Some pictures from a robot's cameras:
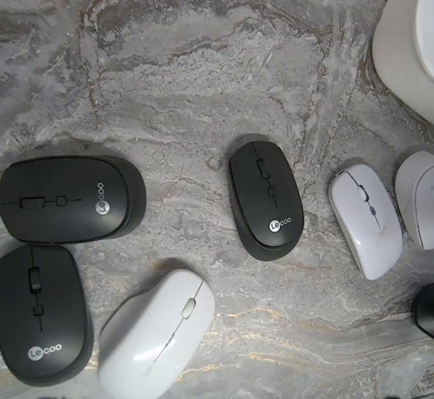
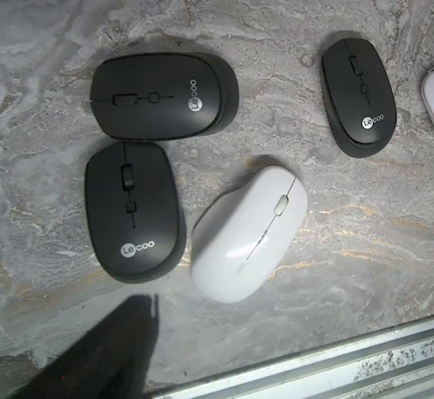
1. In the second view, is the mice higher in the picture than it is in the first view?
yes
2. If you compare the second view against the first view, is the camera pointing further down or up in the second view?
down
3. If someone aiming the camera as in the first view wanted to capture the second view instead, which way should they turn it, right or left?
left
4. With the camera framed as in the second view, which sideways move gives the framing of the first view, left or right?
right
